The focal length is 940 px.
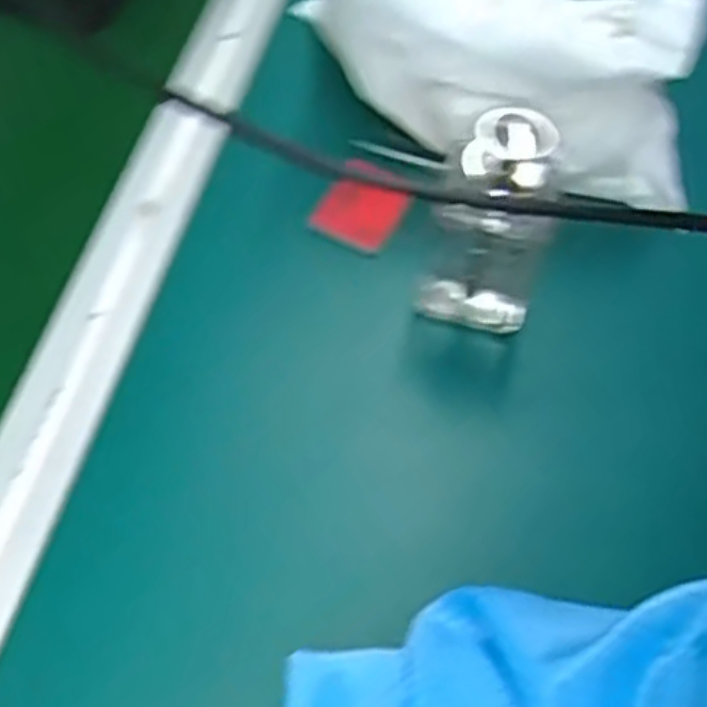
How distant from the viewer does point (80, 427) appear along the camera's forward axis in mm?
434

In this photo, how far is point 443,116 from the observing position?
1.567 ft

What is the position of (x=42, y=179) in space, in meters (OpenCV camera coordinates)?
(-0.243, -0.137, 0.734)

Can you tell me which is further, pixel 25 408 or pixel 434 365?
pixel 434 365

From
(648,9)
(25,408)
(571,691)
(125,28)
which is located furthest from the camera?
(125,28)

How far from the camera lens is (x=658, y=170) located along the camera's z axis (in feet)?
1.633

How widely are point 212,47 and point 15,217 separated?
268mm

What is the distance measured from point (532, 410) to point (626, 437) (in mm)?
47

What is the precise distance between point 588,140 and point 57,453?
0.982ft

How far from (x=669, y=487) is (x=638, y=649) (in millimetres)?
156

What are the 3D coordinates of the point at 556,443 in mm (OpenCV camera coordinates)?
(102, 45, 478)

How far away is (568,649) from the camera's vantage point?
1.044ft

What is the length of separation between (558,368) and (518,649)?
0.168m

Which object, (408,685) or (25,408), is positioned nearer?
(408,685)

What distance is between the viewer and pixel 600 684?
0.312 meters

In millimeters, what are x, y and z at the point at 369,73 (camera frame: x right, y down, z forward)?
(9, -148, 491)

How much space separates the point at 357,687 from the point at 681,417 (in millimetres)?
206

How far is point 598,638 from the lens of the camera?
32.0cm

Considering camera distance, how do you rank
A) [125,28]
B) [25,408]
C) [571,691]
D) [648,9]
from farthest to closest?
[125,28] > [648,9] > [25,408] > [571,691]

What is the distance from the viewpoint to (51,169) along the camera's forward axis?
0.734 metres

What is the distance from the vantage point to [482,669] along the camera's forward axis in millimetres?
327

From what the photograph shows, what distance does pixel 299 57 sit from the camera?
1.843 ft
